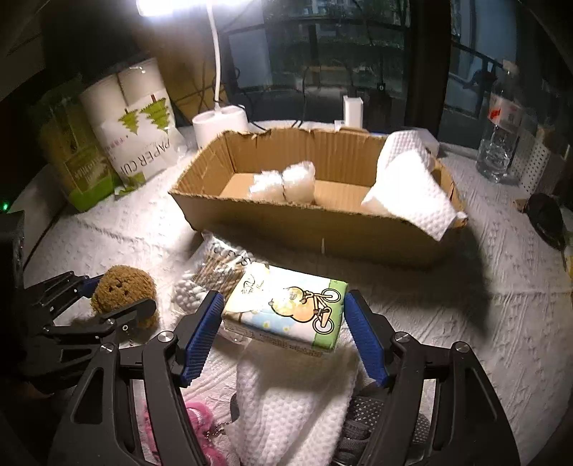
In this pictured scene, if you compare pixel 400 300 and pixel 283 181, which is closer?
pixel 400 300

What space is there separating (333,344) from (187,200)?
16.4 centimetres

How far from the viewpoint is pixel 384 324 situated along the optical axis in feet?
0.27

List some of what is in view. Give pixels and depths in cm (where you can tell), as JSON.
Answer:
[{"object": "folded white towel", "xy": [297, 405], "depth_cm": 9.8}, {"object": "water bottle", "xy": [500, 133]}, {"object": "cardboard box", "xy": [322, 237], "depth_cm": 17.5}, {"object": "tissue pack", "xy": [287, 310], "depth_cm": 11.0}]

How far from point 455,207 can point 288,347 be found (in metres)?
0.17

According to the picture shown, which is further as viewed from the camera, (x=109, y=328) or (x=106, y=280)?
(x=106, y=280)

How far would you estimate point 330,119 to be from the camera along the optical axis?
408mm

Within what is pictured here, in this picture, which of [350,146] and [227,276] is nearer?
[227,276]

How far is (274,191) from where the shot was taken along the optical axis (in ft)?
0.71

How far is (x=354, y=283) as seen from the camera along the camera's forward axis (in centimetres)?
18.1

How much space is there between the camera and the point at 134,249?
232 millimetres

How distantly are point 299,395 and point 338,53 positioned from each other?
56.2 centimetres

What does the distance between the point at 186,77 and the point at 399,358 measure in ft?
1.74

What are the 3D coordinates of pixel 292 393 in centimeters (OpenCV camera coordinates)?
(0.5, 9.3, 10.4)

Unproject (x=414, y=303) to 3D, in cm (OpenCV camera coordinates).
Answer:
(11.3, 6.0, 15.9)

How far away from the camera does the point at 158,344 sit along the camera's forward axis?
0.07 meters

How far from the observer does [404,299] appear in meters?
0.16

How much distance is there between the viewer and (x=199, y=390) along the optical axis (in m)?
0.13
